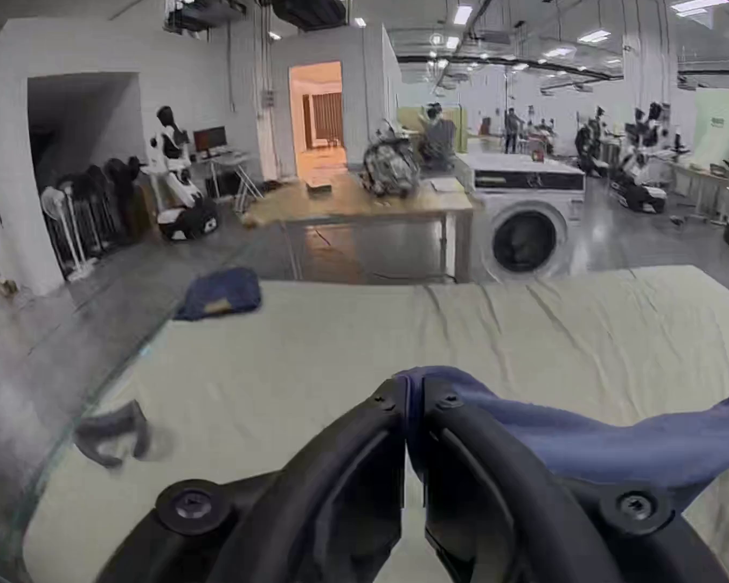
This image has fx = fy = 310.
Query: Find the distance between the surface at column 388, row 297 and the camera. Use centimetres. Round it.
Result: 92 cm
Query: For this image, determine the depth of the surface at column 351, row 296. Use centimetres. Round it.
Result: 94 cm
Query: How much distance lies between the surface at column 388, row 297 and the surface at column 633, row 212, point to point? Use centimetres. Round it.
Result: 437 cm
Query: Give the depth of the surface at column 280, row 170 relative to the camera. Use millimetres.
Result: 6029 mm
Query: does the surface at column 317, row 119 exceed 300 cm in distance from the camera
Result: yes
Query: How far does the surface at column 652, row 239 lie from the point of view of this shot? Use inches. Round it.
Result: 92 in
